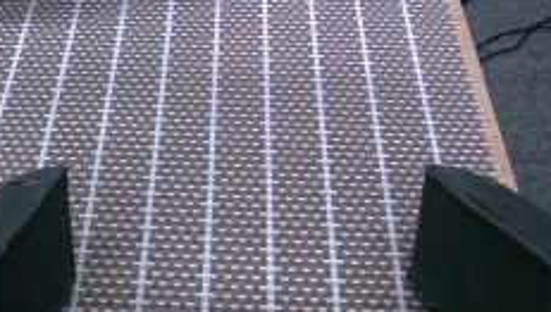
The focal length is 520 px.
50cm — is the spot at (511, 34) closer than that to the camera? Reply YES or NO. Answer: NO
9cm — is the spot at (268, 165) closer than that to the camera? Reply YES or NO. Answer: NO
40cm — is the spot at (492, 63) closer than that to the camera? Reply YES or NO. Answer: NO
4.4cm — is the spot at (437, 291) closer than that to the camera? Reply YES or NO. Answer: NO
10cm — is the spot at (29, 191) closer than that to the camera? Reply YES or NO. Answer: YES
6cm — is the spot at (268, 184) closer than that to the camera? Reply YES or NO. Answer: NO
